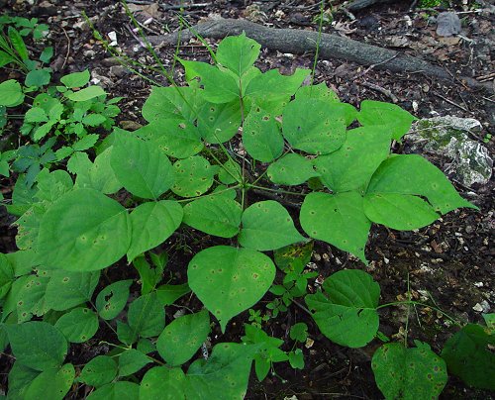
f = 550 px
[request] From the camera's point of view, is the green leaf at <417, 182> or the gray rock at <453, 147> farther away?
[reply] The gray rock
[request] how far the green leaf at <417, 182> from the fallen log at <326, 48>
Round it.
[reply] About 49 cm
